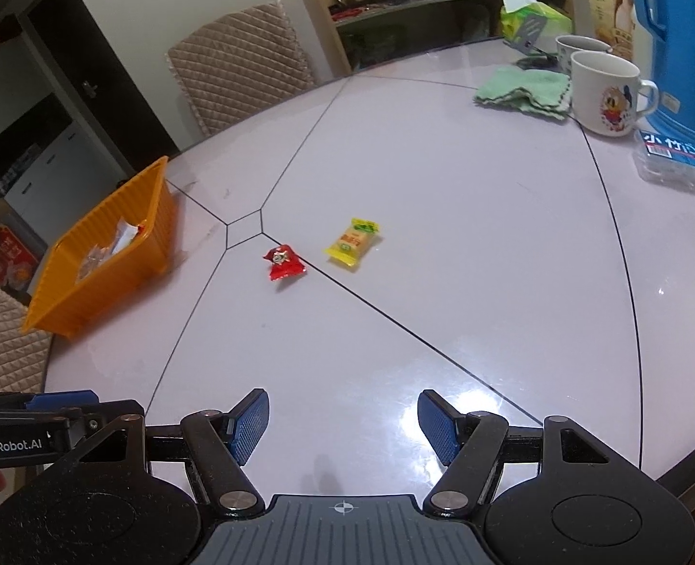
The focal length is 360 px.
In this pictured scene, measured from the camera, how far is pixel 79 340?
0.39 meters

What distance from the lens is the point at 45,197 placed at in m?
1.79

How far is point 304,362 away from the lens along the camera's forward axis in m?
0.26

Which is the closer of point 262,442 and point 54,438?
point 54,438

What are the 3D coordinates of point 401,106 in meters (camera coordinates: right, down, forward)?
(0.077, -0.254, 0.470)

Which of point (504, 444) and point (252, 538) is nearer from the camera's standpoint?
point (252, 538)

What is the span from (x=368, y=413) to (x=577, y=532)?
0.628 ft

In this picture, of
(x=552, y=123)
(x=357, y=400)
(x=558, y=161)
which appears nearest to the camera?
(x=357, y=400)

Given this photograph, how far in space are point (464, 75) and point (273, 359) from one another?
1.698 ft

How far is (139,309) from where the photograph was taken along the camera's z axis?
37.6 centimetres

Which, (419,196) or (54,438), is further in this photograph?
(419,196)

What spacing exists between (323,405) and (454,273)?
139 mm

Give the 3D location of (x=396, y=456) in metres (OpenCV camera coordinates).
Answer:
(0.030, 0.106, 0.200)

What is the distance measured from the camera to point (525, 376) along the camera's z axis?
0.20 meters

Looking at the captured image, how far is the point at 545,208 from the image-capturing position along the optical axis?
0.920ft

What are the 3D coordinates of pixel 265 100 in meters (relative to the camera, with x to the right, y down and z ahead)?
(-0.286, -0.646, 1.138)

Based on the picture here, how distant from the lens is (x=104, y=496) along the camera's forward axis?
0.05 meters

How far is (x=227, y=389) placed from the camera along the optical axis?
0.27 m

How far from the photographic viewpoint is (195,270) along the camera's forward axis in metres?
0.38

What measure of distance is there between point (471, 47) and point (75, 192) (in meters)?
2.80

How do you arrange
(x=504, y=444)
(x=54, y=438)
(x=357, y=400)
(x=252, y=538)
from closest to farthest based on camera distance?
(x=252, y=538) → (x=504, y=444) → (x=54, y=438) → (x=357, y=400)

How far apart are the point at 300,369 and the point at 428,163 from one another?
0.25 metres

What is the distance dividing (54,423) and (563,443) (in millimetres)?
205
